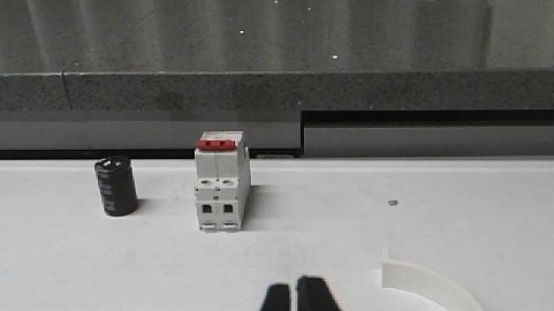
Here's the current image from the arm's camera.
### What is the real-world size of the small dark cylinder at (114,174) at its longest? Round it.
Estimated 5 cm.

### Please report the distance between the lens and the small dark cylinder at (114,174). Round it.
48 cm from the camera.

